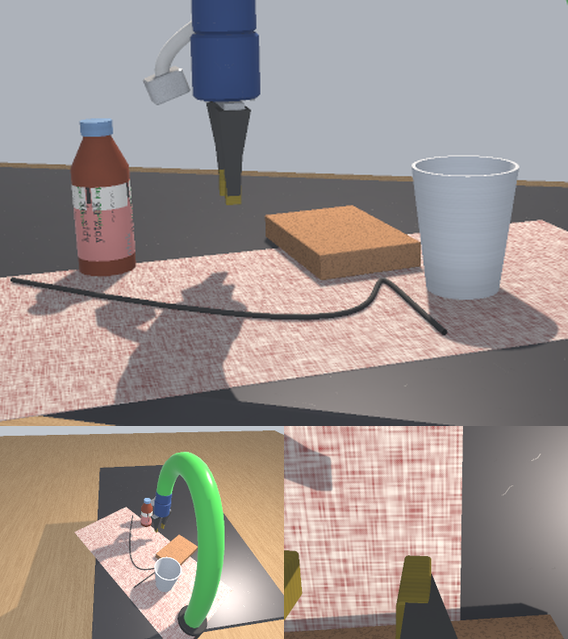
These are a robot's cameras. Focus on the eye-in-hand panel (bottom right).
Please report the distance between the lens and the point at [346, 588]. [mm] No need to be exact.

180 mm.

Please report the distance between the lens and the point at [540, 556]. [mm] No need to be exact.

174 mm.

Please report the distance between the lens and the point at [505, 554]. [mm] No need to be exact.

174 mm.

